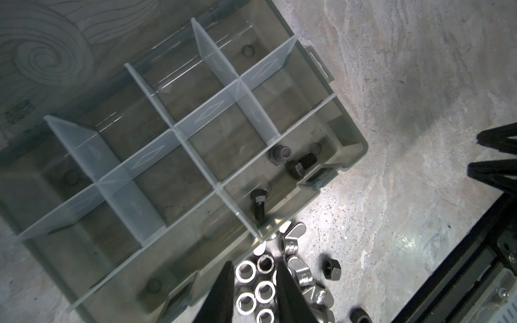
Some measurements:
<question>Give the 3D coordinates of the black nut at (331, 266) relative to the camera origin, in cm, with the axis convention x forward, y left, z up.</question>
<answer>[21.2, -9.0, -10.9]</answer>
<question>Starting at the gripper's fingertips, how far do you go along each camera axis (x forward, y left, z up) to get to the black screw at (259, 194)? Answer in cm as x, y, z.</question>
<answer>[10.4, -0.6, 2.2]</answer>
